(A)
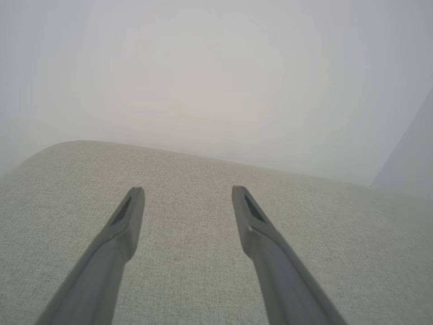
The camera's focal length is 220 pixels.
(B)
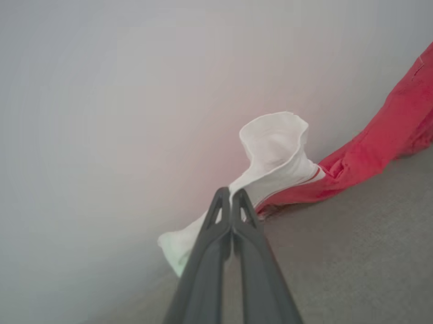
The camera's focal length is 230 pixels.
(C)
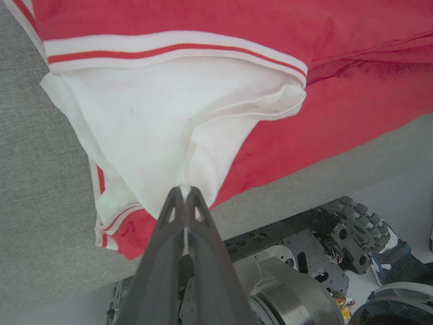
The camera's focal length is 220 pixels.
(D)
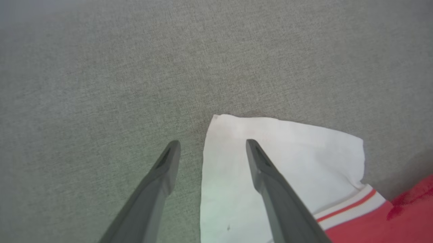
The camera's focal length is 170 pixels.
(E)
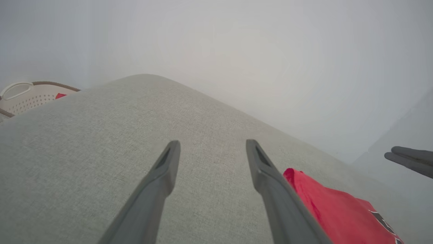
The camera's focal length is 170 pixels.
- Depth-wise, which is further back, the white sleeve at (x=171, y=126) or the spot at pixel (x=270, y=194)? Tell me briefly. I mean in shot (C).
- It's the spot at pixel (x=270, y=194).
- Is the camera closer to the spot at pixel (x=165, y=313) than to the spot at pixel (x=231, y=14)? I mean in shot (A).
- Yes.
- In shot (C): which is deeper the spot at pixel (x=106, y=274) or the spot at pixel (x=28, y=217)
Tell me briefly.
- The spot at pixel (x=106, y=274) is the more distant one.
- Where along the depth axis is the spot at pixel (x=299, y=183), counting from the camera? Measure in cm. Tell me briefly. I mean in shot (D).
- The camera is 13.4 cm from the spot at pixel (x=299, y=183).
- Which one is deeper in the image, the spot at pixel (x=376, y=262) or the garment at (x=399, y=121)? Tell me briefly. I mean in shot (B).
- The garment at (x=399, y=121) is the farther one.
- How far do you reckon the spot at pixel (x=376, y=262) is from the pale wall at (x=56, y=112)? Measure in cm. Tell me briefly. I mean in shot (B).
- It's about 36.7 cm.
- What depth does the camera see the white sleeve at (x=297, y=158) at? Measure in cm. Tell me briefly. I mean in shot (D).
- About 13.4 cm from the camera.
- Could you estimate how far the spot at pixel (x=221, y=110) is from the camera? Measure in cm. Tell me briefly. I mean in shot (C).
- 13.9 cm or so.
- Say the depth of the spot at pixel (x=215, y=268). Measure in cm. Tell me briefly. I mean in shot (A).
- Approximately 24.7 cm.
